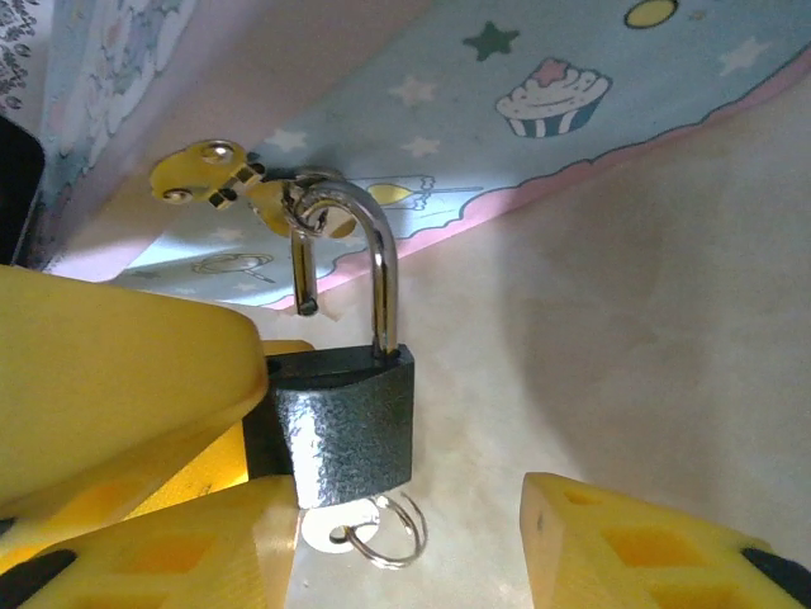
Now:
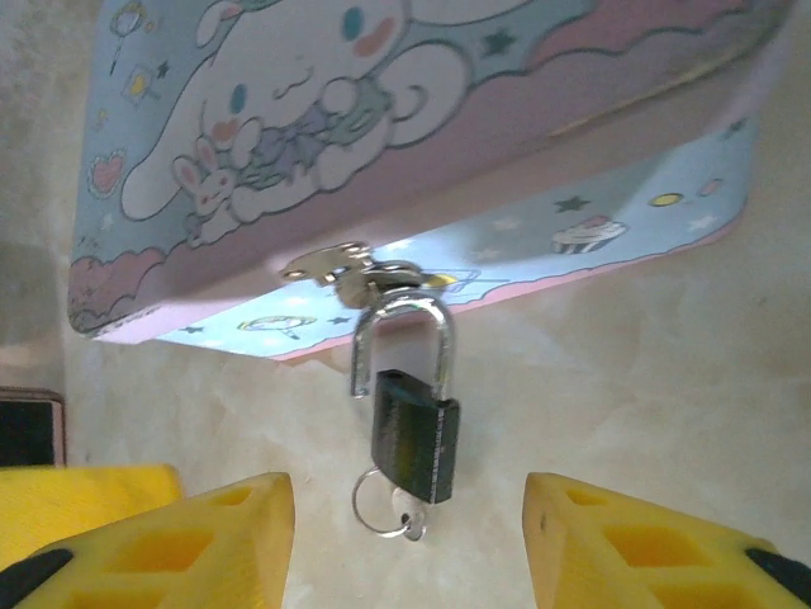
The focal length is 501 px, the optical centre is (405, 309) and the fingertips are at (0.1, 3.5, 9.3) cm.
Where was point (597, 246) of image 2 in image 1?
[579, 120]
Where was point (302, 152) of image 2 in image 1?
[151, 33]
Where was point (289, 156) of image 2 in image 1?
[144, 43]
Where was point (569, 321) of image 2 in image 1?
[572, 238]
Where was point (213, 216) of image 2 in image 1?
[98, 135]
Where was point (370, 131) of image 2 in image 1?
out of view
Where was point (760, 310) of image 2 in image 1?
out of view
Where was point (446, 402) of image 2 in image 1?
[393, 356]
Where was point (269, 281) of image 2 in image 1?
[154, 206]
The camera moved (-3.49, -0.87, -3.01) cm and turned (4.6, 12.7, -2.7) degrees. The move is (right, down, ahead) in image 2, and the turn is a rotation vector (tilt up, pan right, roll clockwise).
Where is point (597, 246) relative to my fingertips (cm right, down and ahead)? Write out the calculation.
In image 1: (579, 120)
Lens distortion: small
Without the rotation = (579, 120) rotated by (-4.6, -12.7, 2.7) degrees = (466, 178)
Shift in x = 466 - 597 = -131 px
Pixels from centre = 466 - 405 = 61 px
Depth = (focal length · move right - pixels from centre · move ahead) / shift = (501 · (-3.49) - 61 · (-3.01)) / (-131) = (-1748.49 - (-183.61)) / (-131) = -1564.88 / (-131) = 11.9 cm
Right of the camera = (x - centre x) · depth / focal length = (597 - 405) · 11.9 / 501 = 4.6 cm
Down from the camera = (y - centre y) · depth / focal length = (246 - 309) · 11.9 / 501 = -1.5 cm
Offset = (right, down, depth) - fingertips = (4.6, -1.5, 11.9) - (0.1, 3.5, 9.3) = (4.5, -5.0, 2.6) cm
Between the fingers? no
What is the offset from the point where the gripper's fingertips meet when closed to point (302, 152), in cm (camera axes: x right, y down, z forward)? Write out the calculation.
In image 1: (151, 33)
Lens distortion: small
Without the rotation = (151, 33) rotated by (-4.6, -12.7, 2.7) degrees = (22, 32)
Shift in x = 22 - 302 = -280 px
Pixels from centre = 22 - 405 = -383 px
Depth = (focal length · move right - pixels from centre · move ahead) / shift = (501 · (-3.49) - (-383) · (-3.01)) / (-280) = (-1748.49 - 1152.83) / (-280) = -2901.32 / (-280) = 10.4 cm
Right of the camera = (x - centre x) · depth / focal length = (302 - 405) · 10.4 / 501 = -2.1 cm
Down from the camera = (y - centre y) · depth / focal length = (152 - 309) · 10.4 / 501 = -3.3 cm
Offset = (right, down, depth) - fingertips = (-2.1, -3.3, 10.4) - (0.1, 3.5, 9.3) = (-2.2, -6.8, 1.1) cm
Between the fingers? no
